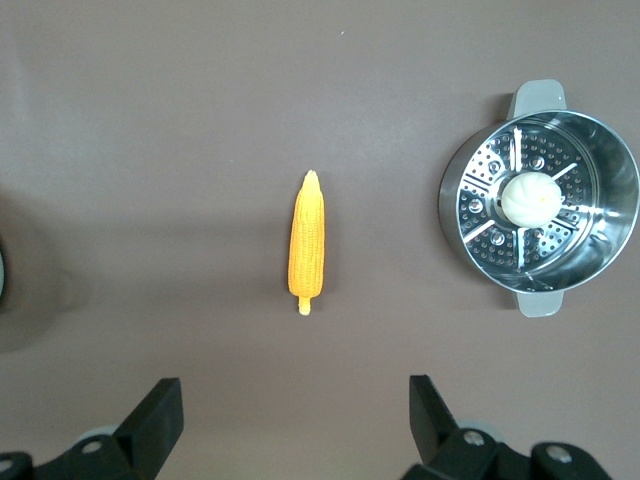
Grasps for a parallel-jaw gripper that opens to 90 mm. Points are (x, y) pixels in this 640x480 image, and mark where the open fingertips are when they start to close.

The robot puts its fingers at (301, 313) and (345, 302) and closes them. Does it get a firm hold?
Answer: No

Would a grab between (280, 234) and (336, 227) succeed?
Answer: Yes

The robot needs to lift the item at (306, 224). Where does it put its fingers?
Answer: [[284, 242], [331, 245]]

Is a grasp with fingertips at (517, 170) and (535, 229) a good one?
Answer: Yes

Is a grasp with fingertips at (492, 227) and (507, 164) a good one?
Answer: No

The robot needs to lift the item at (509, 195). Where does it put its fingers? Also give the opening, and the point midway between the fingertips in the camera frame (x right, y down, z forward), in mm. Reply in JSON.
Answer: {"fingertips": [[521, 230], [534, 167]], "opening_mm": 90, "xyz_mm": [292, -59, 546]}

